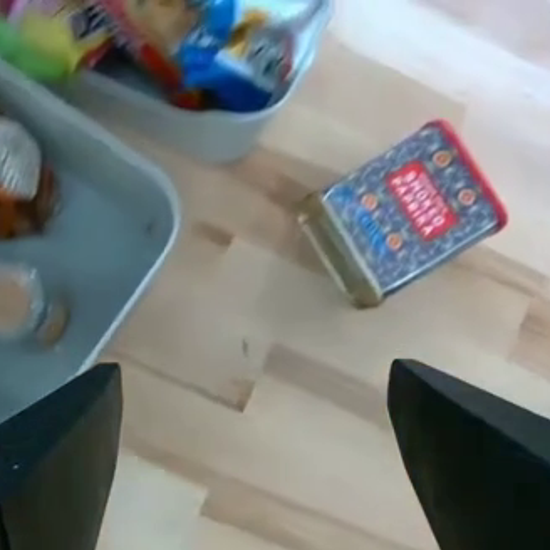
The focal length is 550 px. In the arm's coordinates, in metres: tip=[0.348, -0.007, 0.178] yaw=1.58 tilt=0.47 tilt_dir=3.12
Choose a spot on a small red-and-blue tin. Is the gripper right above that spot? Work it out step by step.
Small red-and-blue tin: pixel (404, 212)
Where the gripper would land: (228, 369)
Offset right in the image ≈ 0.087 m
Offset up in the image ≈ 0.079 m
Image right, in the arm's axes = (cos(yaw), sin(yaw)) = (cos(1.58), sin(1.58)) = (-0.009, 1.000)
Image up, in the arm's axes = (-sin(yaw), cos(yaw)) = (-1.000, -0.009)
Move = offset right × image right + offset up × image up = 0.087 × (-0.009, 1.000) + 0.079 × (-1.000, -0.009) = (-0.080, 0.086) m
Goal = tip + move = (0.348, -0.007) + (-0.080, 0.086) = (0.268, 0.079) m
Distance to move = √((-0.080)² + 0.086²) = 0.117 m
Lined up (within 0.02 m)? 0.117 ≥ 0.02, so no
